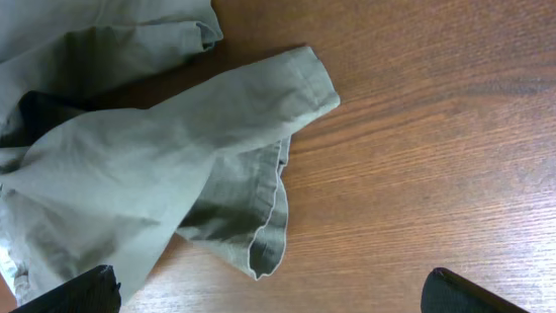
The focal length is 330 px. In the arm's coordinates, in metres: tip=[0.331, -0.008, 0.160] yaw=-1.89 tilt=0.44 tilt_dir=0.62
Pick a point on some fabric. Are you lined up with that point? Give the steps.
Fabric: pixel (86, 182)
Going straight down, the gripper lands at: (350, 172)
Error right in the picture ~ -0.182 m
Error up in the picture ~ -0.007 m
Picture right, in the arm's axes = (cos(yaw), sin(yaw)) = (cos(-1.89), sin(-1.89)) = (-0.314, -0.949)
Picture up, in the arm's axes = (-sin(yaw), cos(yaw)) = (0.949, -0.314)
Move = error right * picture right + error up * picture up = -0.182 * (-0.314, -0.949) + (-0.007) * (0.949, -0.314) = (0.051, 0.175) m
Target = tip + move = (0.331, -0.008) + (0.051, 0.175) = (0.382, 0.167) m
Length of the move = sqrt(0.051**2 + 0.175**2) = 0.182 m
Lined up (within 0.02 m)? 0.182 >= 0.02, so no
